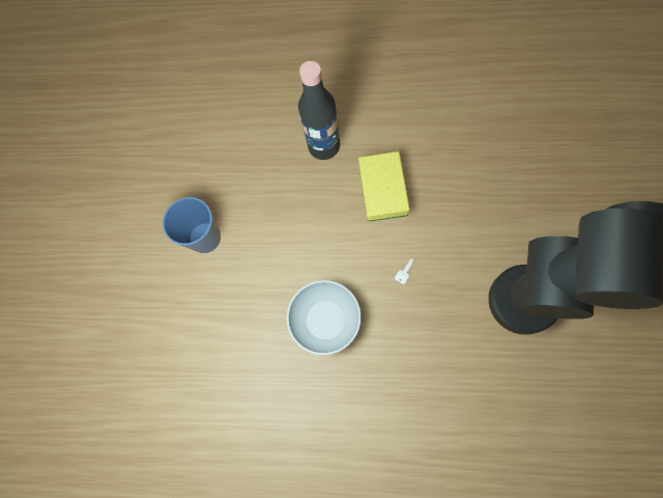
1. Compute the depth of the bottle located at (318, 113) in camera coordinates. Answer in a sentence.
The bottle located at (318, 113) sits about 80.1 cm away.
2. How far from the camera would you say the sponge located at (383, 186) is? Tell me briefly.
About 89.1 cm from the camera.
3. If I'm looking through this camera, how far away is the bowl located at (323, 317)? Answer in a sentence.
The depth is 86.5 cm.
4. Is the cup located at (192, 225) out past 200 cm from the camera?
no
